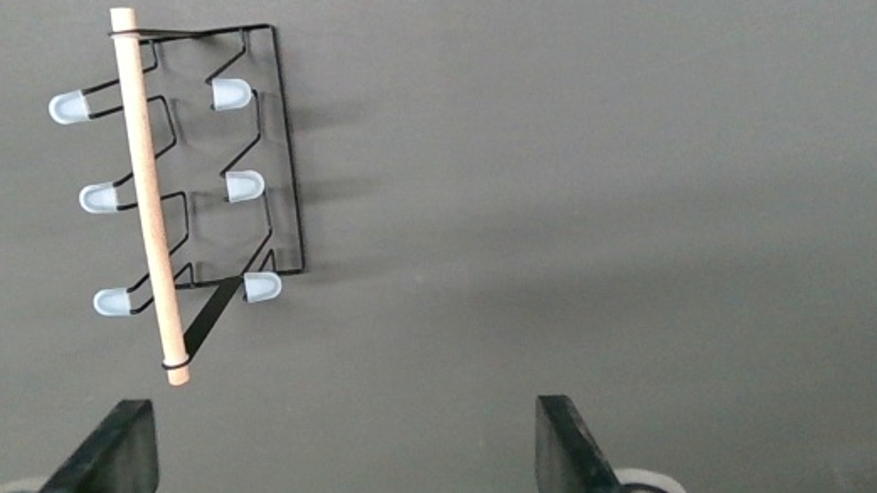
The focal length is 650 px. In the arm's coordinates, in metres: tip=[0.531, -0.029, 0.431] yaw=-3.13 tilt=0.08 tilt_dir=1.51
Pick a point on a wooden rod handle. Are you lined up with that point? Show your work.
Wooden rod handle: pixel (123, 17)
Going straight down, the gripper lands at: (380, 180)
Error right in the image ≈ -0.151 m
Error up in the image ≈ 0.132 m
Image right, in the arm's axes = (cos(yaw), sin(yaw)) = (cos(-3.13), sin(-3.13)) = (-1.000, -0.012)
Image up, in the arm's axes = (-sin(yaw), cos(yaw)) = (0.012, -1.000)
Move = error right × image right + error up × image up = -0.151 × (-1.000, -0.012) + 0.132 × (0.012, -1.000) = (0.153, -0.130) m
Target = tip + move = (0.531, -0.029) + (0.153, -0.130) = (0.684, -0.159) m
Length of the move = √(0.153² + (-0.130)²) = 0.201 m
Lined up (within 0.02 m)? 0.201 ≥ 0.02, so no
